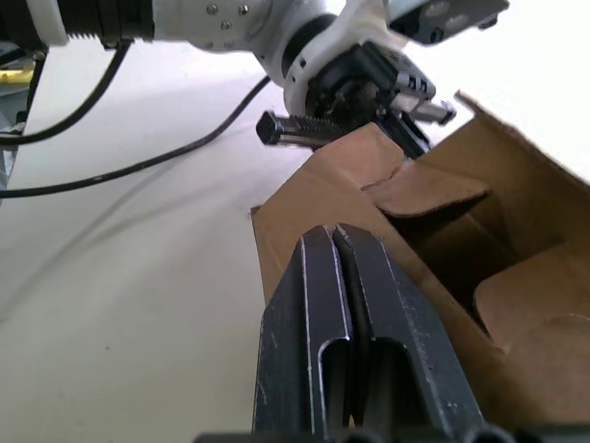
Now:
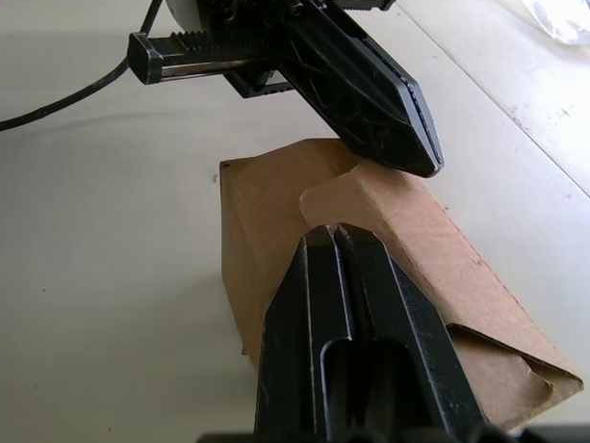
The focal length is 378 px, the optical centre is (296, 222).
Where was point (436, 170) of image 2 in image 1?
moved
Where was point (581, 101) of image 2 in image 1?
out of view
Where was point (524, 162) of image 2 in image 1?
[565, 147]
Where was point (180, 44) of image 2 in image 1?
moved
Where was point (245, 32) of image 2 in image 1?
moved
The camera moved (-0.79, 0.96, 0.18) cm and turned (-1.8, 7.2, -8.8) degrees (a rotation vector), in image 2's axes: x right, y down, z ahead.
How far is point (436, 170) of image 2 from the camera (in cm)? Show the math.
In image 1: it moved, so can't triangulate
Estimated depth ≈ 11.0 cm
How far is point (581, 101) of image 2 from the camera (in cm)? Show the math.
In image 1: out of view, so can't triangulate
Estimated depth ≈ 29.6 cm
